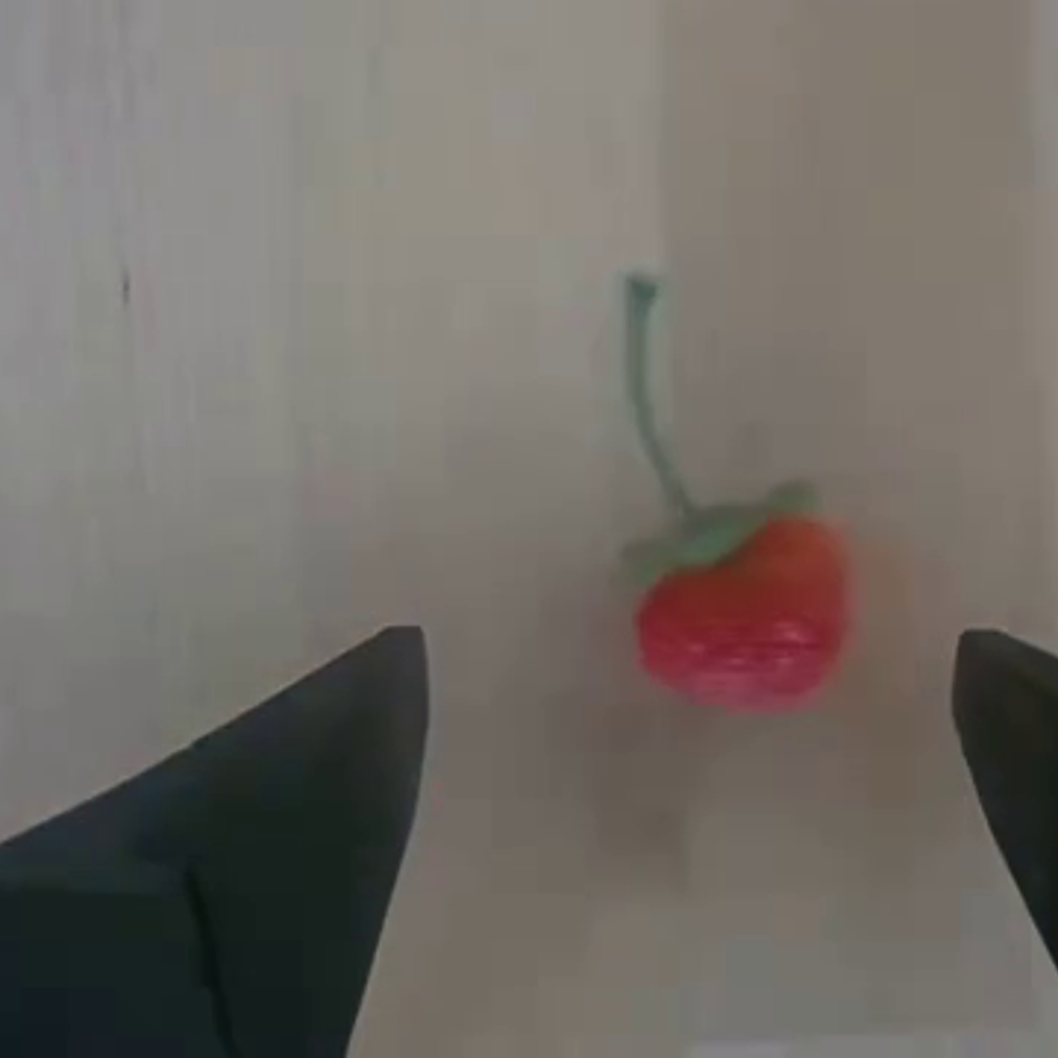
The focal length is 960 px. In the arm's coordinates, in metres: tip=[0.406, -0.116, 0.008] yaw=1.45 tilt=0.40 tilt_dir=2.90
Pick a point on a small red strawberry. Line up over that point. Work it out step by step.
Small red strawberry: pixel (745, 615)
Spot straight below the gripper: (667, 684)
Gap right in the image ≈ 0.009 m
Gap up in the image ≈ 0.008 m
Image right, in the arm's axes = (cos(yaw), sin(yaw)) = (cos(1.45), sin(1.45)) = (0.121, 0.993)
Image up, in the arm's axes = (-sin(yaw), cos(yaw)) = (-0.993, 0.121)
Move = gap right · image right + gap up · image up = 0.009 · (0.121, 0.993) + 0.008 · (-0.993, 0.121) = (-0.007, 0.010) m
Goal = tip + move = (0.406, -0.116) + (-0.007, 0.010) = (0.399, -0.106) m
Distance to move = √((-0.007)² + 0.010²) = 0.012 m
Lined up to begin with (within 0.02 m)? 0.012 < 0.02, so yes
